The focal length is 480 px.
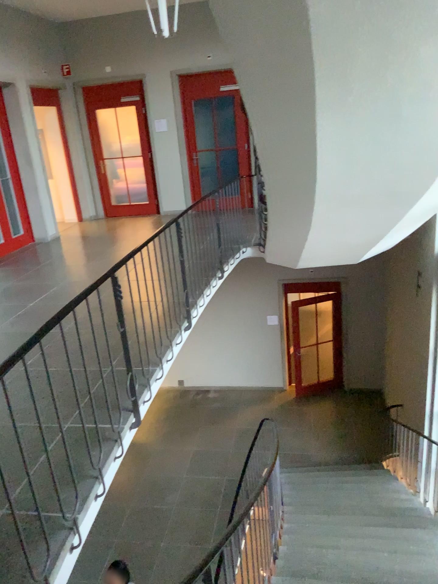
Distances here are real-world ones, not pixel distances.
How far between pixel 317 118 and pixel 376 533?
3954 millimetres

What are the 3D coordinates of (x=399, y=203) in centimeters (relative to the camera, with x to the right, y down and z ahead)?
(135, -62, 362)

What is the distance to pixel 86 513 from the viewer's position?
2277 millimetres

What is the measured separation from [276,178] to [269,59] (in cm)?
136

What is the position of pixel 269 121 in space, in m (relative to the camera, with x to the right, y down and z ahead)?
(0.27, -0.87, 2.57)

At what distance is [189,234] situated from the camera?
14.3ft

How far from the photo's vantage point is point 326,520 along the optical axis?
15.8 feet

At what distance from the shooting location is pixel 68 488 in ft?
7.79

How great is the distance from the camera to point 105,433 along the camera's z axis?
2828 millimetres

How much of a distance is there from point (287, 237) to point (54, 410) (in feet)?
10.9

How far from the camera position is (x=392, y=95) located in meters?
2.19

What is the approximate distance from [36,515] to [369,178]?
2650mm

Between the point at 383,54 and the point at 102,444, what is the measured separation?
2.39m

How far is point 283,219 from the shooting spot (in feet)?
14.1

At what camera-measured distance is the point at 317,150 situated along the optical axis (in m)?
2.74

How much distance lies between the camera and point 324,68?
201 centimetres

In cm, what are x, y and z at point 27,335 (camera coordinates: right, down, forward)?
(-168, 44, 426)
